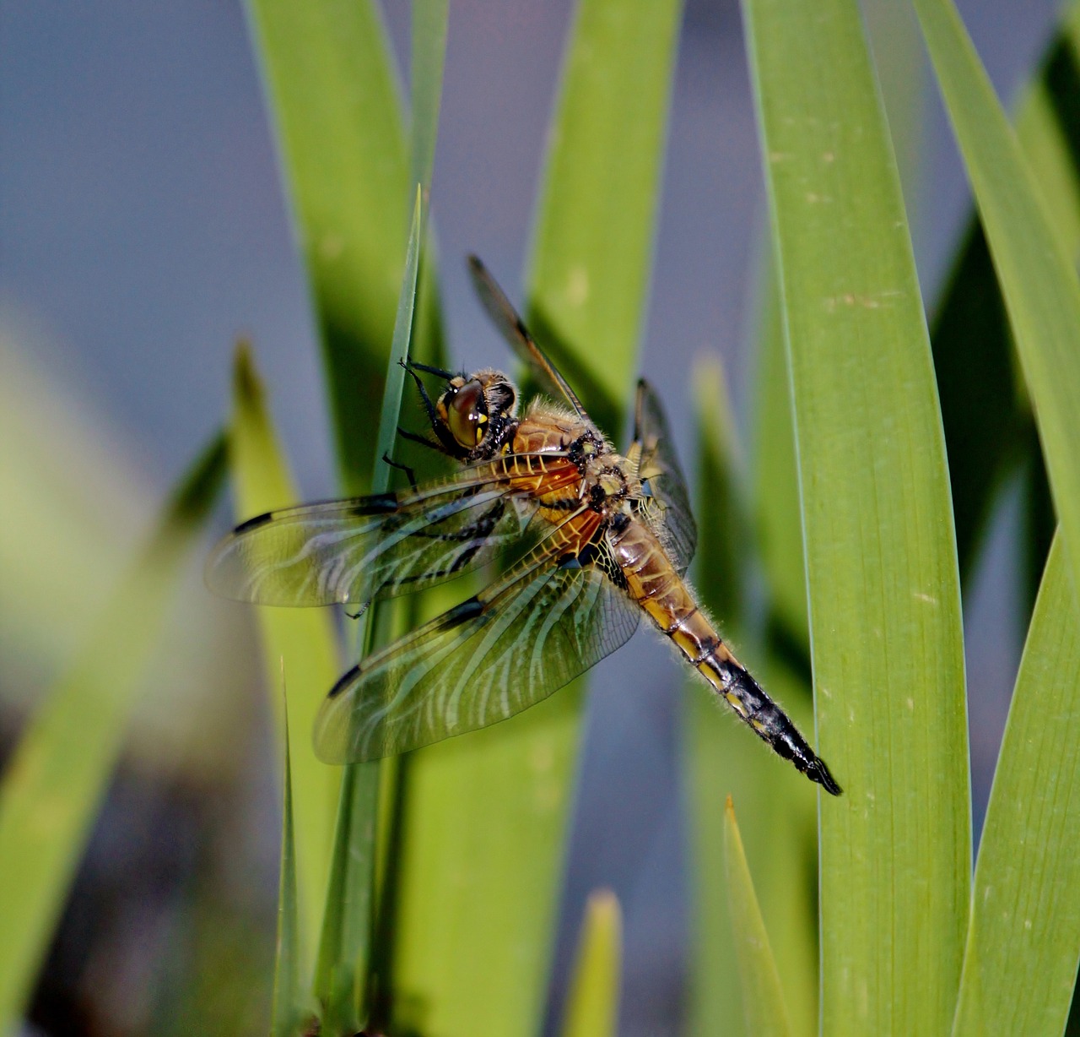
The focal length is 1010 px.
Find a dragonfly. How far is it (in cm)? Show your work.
Pixel: (543, 589)
Opposite edges: (207, 572), (690, 559)
Span in the image = sqrt((690 - 207)^2 + (572 - 559)^2) = 483 px
Actual span ≈ 4.2 cm
Depth = focal length * actual span / span in the image = 1010 * 4.2 / 483 = 8.8 cm
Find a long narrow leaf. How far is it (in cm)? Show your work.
Pixel: (361, 782)
Opposite edges: (335, 1028), (419, 192)
Span in the image = sqrt((419 - 335)^2 + (1028 - 192)^2) = 840 px
Actual span ≈ 5.7 cm
Depth = focal length * actual span / span in the image = 1010 * 5.7 / 840 = 6.9 cm
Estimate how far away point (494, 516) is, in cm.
9.3
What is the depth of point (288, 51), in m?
0.076
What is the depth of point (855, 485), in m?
0.065
